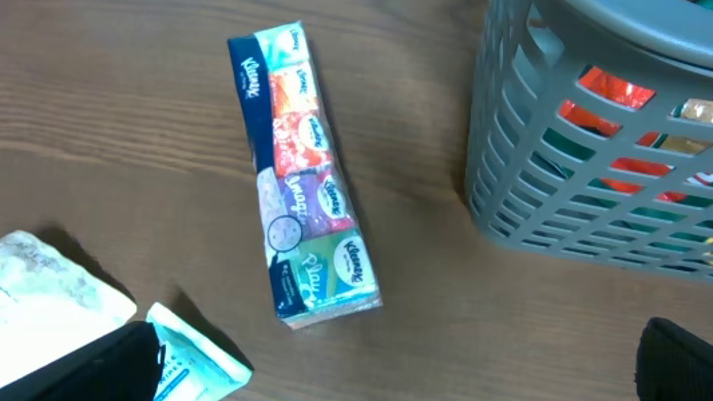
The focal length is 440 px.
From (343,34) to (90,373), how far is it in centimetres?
45.8

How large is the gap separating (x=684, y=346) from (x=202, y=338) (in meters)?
0.31

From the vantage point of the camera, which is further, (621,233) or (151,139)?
(151,139)

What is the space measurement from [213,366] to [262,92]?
218 millimetres

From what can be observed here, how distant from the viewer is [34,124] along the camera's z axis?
1.397 ft

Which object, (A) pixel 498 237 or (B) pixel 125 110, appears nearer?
(A) pixel 498 237

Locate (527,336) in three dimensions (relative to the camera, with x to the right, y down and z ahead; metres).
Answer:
(0.137, 0.108, 0.344)

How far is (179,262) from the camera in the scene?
0.37m

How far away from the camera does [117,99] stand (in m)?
0.44

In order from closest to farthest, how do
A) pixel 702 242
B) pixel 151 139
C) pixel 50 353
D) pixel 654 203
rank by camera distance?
pixel 654 203 < pixel 702 242 < pixel 50 353 < pixel 151 139

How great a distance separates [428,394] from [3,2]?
61.4cm

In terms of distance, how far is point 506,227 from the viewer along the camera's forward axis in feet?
1.09

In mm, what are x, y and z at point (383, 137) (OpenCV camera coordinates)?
(26, -62, 422)

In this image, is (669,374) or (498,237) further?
(498,237)

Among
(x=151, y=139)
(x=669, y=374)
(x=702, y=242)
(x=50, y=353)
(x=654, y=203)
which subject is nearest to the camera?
(x=669, y=374)

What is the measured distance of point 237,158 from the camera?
411mm

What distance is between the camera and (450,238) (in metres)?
0.38

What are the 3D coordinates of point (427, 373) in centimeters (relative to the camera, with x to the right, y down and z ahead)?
(5.4, 13.2, 33.2)

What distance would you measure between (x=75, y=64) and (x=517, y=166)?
0.46m

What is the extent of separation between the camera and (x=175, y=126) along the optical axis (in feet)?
1.40

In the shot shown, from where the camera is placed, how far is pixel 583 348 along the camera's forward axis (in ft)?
1.11

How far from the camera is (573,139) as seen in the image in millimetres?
201

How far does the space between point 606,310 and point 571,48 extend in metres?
0.27
